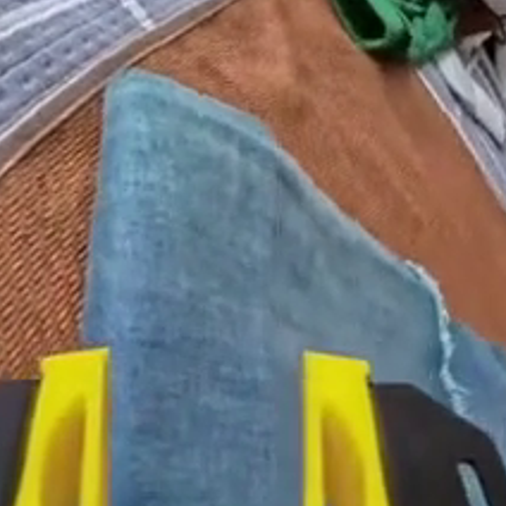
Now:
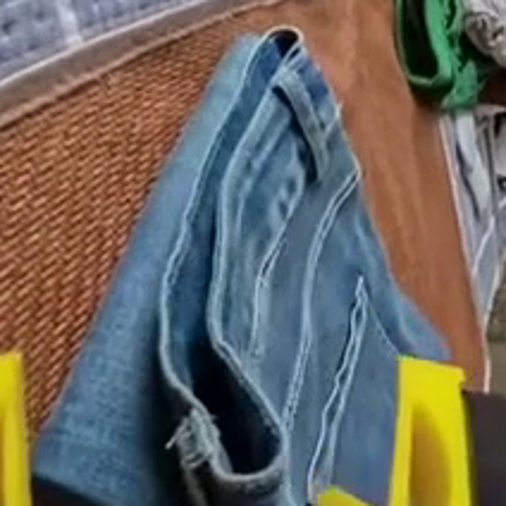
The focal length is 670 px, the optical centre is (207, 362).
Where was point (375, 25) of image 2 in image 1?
[307, 10]
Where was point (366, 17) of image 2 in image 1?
[293, 8]
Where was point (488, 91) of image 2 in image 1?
[464, 24]
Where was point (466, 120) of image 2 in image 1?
[450, 60]
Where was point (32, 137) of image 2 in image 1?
out of view
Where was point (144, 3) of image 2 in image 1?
[25, 99]
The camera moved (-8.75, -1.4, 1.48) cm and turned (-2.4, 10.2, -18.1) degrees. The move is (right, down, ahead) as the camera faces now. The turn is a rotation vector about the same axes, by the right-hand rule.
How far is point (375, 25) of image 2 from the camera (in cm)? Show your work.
In image 1: (307, 10)
Lens distortion: too large to triangulate
Estimated depth: about 78.7 cm
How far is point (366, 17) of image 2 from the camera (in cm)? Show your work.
In image 1: (293, 8)
Lens distortion: too large to triangulate
Estimated depth: about 76.0 cm
